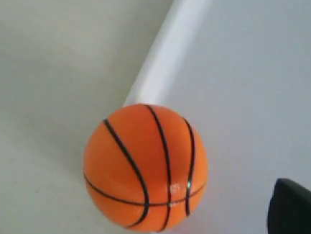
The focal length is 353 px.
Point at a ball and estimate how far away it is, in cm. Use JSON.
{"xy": [145, 168], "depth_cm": 14.2}
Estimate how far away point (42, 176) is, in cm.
21.5
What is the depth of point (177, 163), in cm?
14.5
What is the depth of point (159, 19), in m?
0.220
